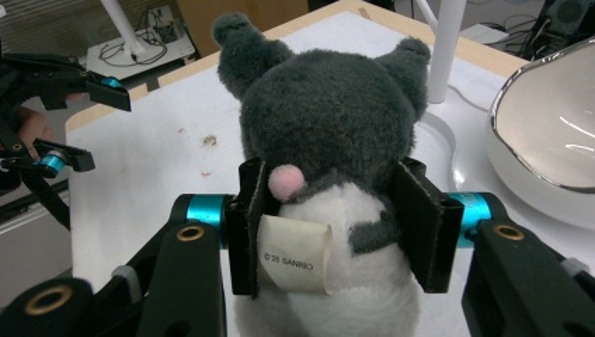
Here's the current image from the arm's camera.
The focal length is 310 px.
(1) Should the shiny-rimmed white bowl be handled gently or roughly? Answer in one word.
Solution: Gently
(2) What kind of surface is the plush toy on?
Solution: A white tabletop
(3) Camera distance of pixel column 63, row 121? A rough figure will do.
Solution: It's 167 cm away.
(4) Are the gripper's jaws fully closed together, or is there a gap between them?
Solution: Open, with a gap between them
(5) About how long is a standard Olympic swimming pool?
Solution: 50 metres
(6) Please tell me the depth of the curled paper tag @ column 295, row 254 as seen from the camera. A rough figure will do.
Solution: It's about 7 cm away.
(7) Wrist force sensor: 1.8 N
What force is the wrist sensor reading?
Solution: 1.8 N
